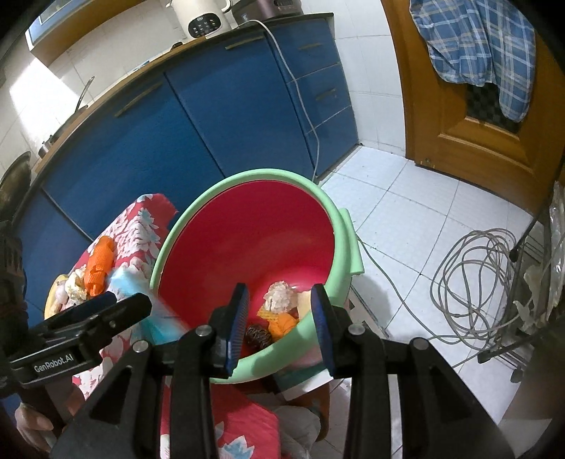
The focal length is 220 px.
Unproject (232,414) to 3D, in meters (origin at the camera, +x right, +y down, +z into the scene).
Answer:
(-0.052, 0.194, 0.169)

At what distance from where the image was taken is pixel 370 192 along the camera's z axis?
900 millimetres

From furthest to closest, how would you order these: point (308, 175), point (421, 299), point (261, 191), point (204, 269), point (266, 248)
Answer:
point (308, 175) → point (421, 299) → point (266, 248) → point (204, 269) → point (261, 191)

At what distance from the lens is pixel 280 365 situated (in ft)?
0.434

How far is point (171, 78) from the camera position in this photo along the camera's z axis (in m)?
0.429

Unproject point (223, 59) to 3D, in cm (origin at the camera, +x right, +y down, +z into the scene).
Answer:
(-17.7, -53.6, 48.9)

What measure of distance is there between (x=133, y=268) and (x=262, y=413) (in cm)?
24.1

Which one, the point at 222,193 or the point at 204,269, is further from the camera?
the point at 204,269

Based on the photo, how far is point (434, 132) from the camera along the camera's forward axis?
26.55 inches

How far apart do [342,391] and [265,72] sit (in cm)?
103.3

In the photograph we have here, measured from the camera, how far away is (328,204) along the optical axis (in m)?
0.204

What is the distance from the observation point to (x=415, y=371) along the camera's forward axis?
52 millimetres

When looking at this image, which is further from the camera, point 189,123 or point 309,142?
point 309,142

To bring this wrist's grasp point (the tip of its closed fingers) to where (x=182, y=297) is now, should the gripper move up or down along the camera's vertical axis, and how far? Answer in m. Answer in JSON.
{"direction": "down", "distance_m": 0.054}

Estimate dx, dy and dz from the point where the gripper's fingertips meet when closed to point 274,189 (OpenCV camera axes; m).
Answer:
(-0.009, -0.094, 0.147)

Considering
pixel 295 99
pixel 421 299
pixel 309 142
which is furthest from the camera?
pixel 309 142

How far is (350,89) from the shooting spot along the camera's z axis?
2.873 feet

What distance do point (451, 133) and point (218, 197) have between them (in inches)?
36.45

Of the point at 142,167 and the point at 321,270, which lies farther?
the point at 142,167

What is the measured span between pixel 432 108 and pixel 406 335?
2.760 feet

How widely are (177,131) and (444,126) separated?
38.73 inches

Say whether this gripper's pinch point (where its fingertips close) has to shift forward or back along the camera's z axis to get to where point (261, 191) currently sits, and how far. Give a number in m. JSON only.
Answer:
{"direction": "forward", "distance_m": 0.159}

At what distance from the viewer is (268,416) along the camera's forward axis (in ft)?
0.571

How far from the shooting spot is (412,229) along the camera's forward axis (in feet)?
2.352

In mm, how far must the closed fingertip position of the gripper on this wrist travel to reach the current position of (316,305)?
29

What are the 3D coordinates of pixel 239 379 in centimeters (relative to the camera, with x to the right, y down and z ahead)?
(-3.1, 10.7, 13.1)

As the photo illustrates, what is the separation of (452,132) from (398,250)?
55.9 cm
